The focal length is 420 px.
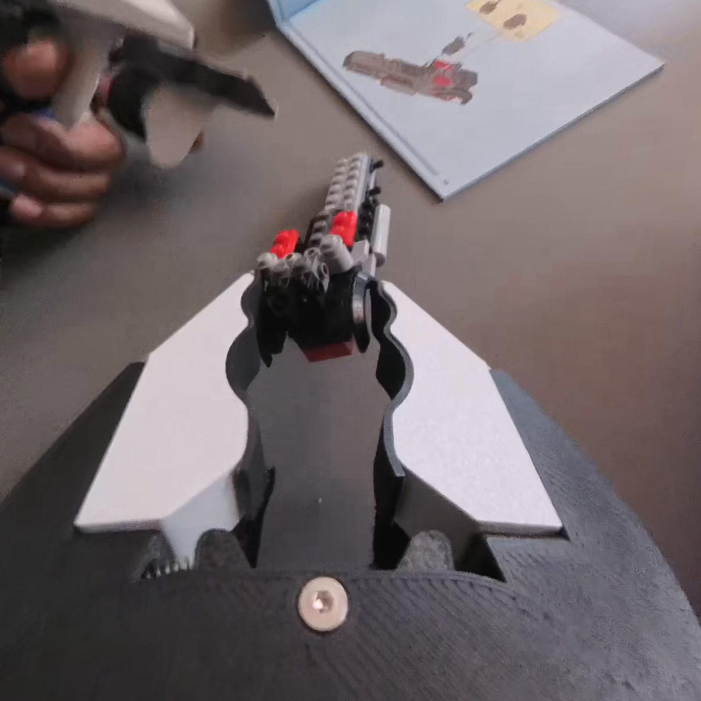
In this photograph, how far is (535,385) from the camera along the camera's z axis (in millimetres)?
165

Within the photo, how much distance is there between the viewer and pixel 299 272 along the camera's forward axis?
0.407 ft

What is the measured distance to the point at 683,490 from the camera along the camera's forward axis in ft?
0.48

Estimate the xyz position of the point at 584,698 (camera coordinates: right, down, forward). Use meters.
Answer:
(0.024, 0.036, 0.049)

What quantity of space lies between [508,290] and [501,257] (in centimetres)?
1.6

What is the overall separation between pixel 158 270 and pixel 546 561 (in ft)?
0.72

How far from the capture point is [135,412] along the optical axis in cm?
7.9

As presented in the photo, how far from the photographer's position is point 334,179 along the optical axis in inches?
6.95

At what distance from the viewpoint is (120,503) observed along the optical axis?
65 millimetres

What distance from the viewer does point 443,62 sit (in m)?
0.23

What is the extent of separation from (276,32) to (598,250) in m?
0.26

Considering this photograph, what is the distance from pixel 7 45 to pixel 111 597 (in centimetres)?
22.6

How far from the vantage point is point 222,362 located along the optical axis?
92 mm

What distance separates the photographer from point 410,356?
9.9 centimetres

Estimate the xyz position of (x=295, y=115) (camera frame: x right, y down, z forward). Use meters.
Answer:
(-0.035, -0.144, 0.239)

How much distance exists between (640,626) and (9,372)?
0.899 feet

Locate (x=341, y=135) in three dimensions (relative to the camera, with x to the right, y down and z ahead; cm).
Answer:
(-0.6, -12.4, 22.6)

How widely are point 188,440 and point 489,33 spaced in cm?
27.3
